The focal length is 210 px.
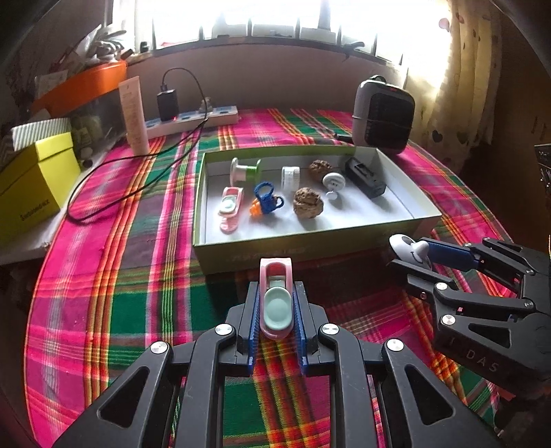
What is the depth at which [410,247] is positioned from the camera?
130 mm

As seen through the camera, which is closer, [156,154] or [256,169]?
[256,169]

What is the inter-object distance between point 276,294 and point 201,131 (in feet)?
1.23

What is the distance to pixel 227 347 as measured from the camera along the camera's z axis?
0.07m

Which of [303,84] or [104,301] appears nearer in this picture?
[104,301]

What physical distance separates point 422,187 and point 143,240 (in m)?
0.39

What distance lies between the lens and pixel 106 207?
0.667 ft

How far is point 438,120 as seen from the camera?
536mm

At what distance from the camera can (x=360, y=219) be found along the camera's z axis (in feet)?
0.70

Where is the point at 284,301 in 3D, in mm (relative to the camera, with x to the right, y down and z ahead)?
(5, 34, 104)

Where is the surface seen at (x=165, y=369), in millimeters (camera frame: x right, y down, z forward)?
(-37, 46, 54)

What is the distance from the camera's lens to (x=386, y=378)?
0.176 feet

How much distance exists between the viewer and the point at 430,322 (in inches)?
5.32

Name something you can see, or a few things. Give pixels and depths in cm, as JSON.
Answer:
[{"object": "matching clip", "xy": [230, 209], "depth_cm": 18.1}, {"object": "pink clip", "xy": [276, 300], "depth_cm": 10.4}, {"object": "counter", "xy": [138, 293], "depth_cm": 14.5}, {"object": "tray", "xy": [310, 248], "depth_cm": 16.2}]

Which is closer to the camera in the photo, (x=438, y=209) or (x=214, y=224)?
(x=214, y=224)

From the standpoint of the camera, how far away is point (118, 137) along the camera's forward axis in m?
0.40

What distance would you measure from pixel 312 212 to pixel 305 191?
0.067 ft

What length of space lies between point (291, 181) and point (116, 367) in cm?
23.8
